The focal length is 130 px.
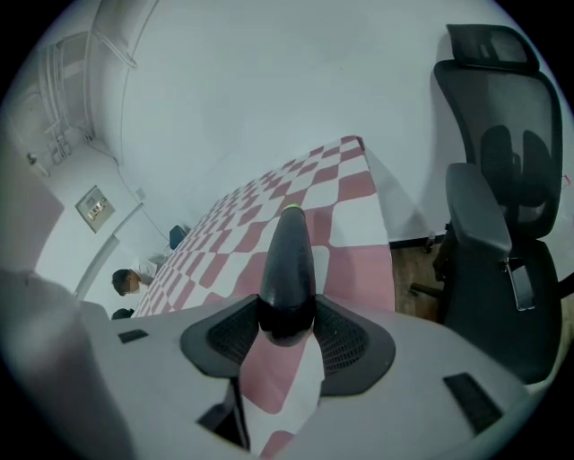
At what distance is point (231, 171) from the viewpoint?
752 millimetres

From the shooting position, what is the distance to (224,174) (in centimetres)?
78.7

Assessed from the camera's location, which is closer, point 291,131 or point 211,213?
point 291,131

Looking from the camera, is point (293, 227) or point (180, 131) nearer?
point (293, 227)

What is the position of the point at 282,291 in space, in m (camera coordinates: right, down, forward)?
(-0.004, 0.043, 0.087)

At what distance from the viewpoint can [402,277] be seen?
0.671 meters

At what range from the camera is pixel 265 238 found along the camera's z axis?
24.4 cm

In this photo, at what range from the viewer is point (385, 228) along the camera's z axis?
5.13 inches

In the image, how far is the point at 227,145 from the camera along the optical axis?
63.1 cm

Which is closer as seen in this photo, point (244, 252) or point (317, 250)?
point (317, 250)

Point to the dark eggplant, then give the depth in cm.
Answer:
(289, 270), 9.7 cm

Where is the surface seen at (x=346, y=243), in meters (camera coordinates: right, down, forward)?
(0.067, 0.017, 0.146)

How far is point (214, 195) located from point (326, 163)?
914 mm

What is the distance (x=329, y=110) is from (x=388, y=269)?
0.569 metres

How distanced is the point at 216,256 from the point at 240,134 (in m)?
0.597

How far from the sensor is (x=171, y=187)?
107.6cm

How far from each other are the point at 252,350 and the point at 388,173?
2.328 feet

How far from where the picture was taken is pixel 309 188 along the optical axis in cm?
29.3
